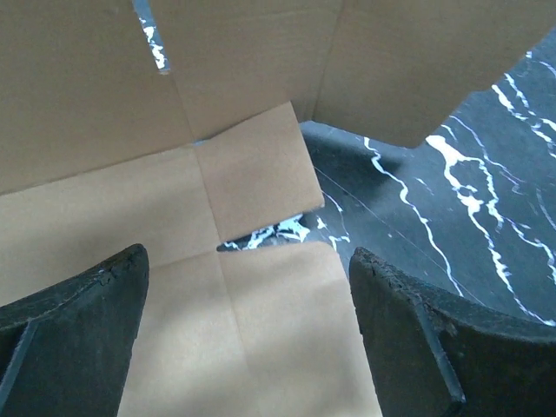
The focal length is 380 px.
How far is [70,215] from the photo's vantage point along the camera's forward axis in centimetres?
19.1

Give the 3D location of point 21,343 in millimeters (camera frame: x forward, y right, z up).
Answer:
(66, -47, -25)

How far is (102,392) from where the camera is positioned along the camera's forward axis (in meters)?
0.102

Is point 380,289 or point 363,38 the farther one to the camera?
point 363,38

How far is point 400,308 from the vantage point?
0.102 m

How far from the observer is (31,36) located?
0.118m

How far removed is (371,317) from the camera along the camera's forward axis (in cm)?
12.7

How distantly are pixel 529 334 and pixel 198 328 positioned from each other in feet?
0.460

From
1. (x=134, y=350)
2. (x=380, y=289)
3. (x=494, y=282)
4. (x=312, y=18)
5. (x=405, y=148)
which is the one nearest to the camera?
(x=380, y=289)

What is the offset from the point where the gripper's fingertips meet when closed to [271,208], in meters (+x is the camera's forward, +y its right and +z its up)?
(0.047, 0.008, 0.019)

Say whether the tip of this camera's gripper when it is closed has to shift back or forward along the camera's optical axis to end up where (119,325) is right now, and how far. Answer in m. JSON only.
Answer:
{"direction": "back", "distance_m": 0.034}

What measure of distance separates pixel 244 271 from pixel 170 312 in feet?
0.134

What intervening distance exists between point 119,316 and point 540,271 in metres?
0.201

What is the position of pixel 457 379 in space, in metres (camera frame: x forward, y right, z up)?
(0.075, 0.035, -0.033)

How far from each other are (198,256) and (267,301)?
4.1 centimetres

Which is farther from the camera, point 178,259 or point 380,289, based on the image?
point 178,259

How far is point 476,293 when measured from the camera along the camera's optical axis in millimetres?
192

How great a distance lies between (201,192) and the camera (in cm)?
20.0

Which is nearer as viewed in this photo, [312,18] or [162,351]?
[312,18]

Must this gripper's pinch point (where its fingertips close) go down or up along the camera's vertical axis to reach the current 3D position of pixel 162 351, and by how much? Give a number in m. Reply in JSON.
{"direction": "down", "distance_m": 0.048}

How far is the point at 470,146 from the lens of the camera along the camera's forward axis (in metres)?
0.219

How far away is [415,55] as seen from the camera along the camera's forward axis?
14.5 cm

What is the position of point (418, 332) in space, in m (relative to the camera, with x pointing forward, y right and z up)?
(0.091, 0.033, -0.029)

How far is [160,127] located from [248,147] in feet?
0.151

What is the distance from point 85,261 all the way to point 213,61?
0.383ft

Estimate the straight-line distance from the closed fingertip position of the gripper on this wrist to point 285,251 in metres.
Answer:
0.046

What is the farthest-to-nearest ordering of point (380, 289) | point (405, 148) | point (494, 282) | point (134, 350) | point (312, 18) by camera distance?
point (405, 148) > point (494, 282) > point (134, 350) > point (312, 18) > point (380, 289)
